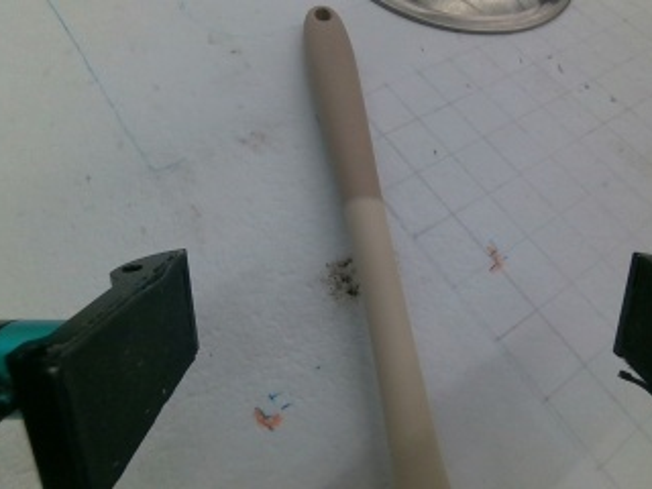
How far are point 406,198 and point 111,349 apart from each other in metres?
0.129

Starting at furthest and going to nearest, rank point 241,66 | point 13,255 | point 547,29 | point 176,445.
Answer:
point 547,29
point 241,66
point 13,255
point 176,445

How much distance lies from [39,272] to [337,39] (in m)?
0.153

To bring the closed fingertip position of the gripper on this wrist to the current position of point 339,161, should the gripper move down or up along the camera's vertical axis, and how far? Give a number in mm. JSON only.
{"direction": "up", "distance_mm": 40}

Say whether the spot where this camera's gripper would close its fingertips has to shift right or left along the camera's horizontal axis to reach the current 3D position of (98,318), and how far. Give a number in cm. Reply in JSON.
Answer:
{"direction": "left", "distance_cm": 5.2}

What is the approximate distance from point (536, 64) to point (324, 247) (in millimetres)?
154

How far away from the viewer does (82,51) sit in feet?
0.680

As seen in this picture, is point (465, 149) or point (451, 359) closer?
point (451, 359)

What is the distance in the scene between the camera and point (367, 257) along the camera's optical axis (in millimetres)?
155

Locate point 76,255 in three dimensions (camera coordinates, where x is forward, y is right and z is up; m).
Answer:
(0.158, -0.085, -0.004)

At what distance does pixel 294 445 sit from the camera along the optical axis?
131 mm

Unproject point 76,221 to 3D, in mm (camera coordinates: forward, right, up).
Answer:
(165, -89, 8)

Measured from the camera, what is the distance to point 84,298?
151mm

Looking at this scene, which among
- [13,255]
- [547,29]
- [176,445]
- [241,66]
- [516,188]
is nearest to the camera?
[176,445]

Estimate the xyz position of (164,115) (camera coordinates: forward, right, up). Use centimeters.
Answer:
(19.1, -6.7, 5.4)

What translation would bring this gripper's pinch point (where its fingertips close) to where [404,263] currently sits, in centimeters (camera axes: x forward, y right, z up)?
(4.8, 1.0, 0.0)

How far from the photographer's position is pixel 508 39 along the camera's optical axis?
0.744 feet

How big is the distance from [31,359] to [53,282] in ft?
0.359

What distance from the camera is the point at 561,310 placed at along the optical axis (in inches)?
6.05

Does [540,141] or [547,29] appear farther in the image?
[547,29]

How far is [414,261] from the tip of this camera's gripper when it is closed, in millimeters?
51

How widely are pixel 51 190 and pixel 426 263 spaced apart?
141 mm

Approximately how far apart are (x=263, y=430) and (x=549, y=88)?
20.1cm

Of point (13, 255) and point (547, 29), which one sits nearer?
point (13, 255)

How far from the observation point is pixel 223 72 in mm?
205

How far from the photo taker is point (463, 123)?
0.196 meters

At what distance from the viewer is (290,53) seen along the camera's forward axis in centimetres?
21.3
